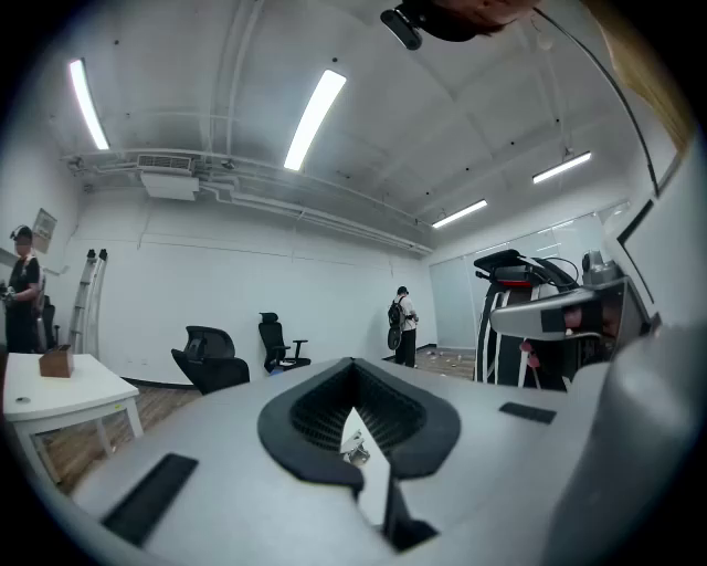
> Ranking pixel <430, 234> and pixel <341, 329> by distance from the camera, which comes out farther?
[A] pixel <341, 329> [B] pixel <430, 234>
[B]
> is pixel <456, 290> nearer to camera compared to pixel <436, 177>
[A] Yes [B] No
[B]
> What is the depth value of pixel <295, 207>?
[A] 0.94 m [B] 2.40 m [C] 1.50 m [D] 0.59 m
[B]
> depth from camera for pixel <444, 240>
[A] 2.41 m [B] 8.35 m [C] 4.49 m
[C]
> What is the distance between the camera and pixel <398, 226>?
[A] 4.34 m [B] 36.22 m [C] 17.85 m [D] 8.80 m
[A]
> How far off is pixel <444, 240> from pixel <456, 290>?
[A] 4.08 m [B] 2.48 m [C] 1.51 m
[C]
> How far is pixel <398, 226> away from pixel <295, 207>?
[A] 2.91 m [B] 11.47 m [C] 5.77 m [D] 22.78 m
[A]
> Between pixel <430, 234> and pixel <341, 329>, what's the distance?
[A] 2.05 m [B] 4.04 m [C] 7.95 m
[B]
